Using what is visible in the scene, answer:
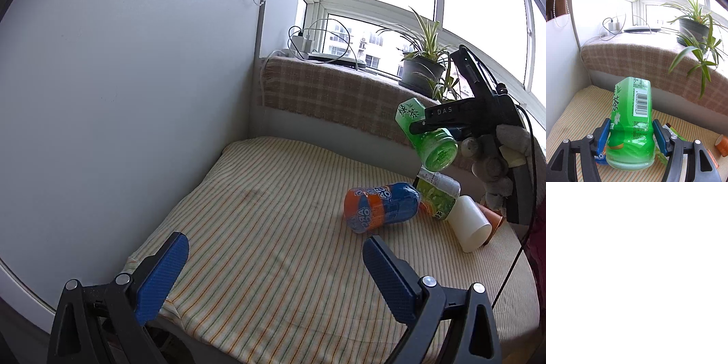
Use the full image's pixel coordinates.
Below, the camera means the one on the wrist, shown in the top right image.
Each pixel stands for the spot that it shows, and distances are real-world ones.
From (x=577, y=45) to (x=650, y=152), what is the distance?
18.02 inches

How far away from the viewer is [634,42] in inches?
8.81

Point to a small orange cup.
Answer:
(725, 145)

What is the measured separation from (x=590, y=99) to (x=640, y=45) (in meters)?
0.279

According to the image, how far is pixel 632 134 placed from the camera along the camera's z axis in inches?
3.12

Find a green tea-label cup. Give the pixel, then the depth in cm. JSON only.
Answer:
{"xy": [631, 120], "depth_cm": 8.6}

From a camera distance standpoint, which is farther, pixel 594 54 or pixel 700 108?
pixel 594 54

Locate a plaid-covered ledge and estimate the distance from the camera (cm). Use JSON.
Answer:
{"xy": [644, 55], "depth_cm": 23.4}

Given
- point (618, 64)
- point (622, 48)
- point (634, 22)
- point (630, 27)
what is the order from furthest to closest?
point (634, 22) → point (630, 27) → point (618, 64) → point (622, 48)

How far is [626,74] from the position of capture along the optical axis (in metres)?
0.310

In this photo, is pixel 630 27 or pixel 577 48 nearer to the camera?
pixel 577 48

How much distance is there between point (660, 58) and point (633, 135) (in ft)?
0.675

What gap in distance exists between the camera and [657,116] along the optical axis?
272 millimetres

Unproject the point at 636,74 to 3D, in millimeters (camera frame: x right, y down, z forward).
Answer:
(-2, -55, 294)

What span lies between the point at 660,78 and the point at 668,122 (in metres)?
0.144

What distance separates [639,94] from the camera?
10.1cm

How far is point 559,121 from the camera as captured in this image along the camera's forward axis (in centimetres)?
22.8

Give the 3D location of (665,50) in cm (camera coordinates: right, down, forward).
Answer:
(7.4, -10.5, 19.9)

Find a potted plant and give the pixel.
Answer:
(695, 29)

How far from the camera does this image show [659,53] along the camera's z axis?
0.211m

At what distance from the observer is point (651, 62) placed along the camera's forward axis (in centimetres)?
23.9
